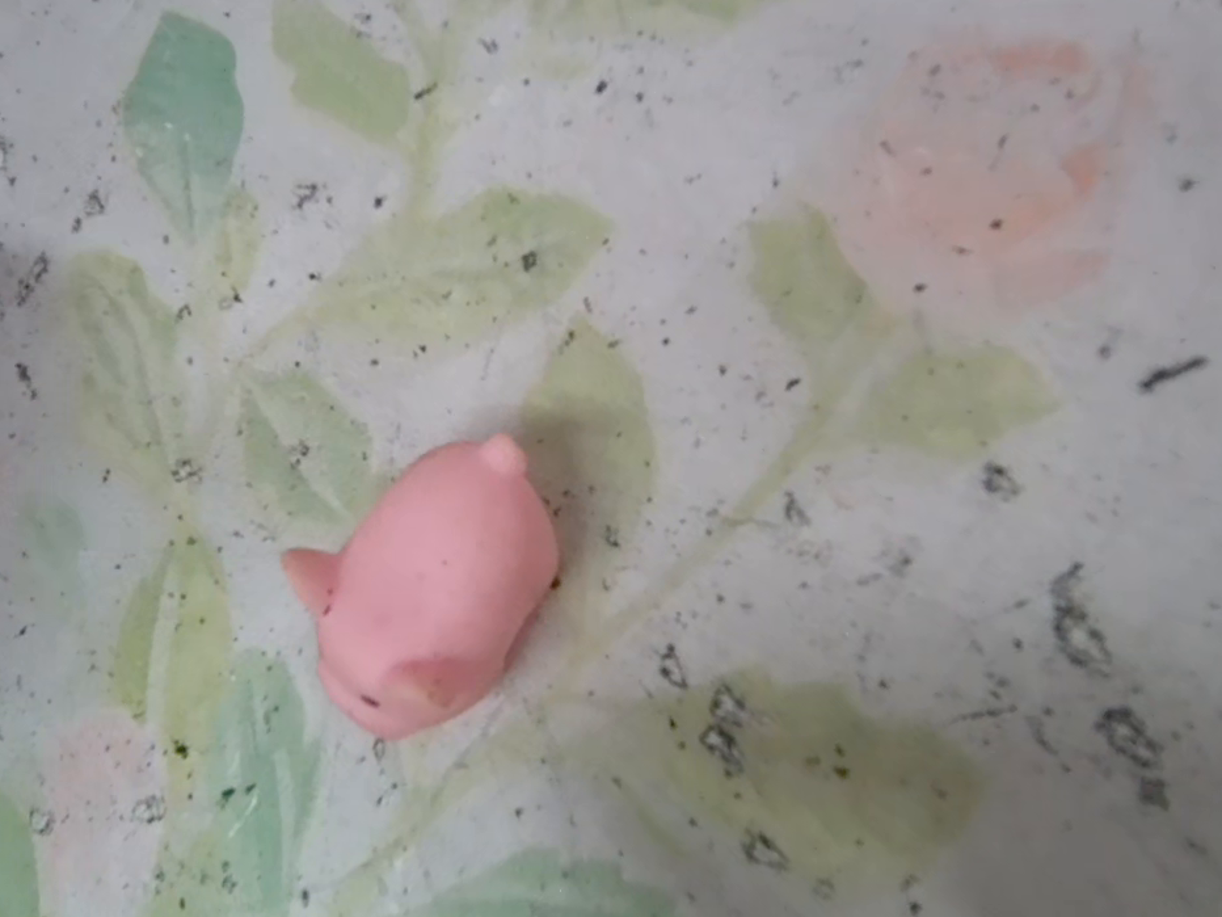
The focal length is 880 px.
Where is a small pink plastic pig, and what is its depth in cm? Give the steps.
Position in the image: (424, 598)
Edge pixels: (319, 672), (546, 510)
Apparent size = √((546 − 319)² + (672 − 510)²) = 279 px
Actual size ≈ 4.3 cm
Depth = focal length × actual size / apparent size = 880 × 4.3 / 279 = 13.6 cm
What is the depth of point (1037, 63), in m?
0.142
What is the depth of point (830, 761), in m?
0.133
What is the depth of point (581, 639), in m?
0.148
